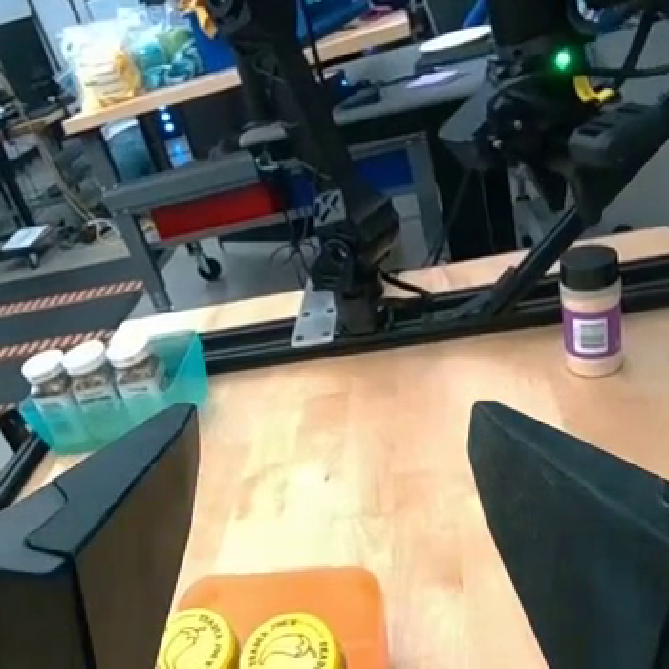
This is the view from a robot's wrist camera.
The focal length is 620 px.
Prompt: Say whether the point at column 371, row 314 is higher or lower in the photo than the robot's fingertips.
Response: Higher

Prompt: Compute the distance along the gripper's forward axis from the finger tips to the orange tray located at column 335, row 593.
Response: 7.8 in

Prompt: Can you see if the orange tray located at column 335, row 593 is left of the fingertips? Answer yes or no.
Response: No

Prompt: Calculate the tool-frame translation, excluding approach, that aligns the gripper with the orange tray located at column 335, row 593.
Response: Right 1.1 in; down 8.6 in

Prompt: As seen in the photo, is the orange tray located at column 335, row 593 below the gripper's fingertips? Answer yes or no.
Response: Yes

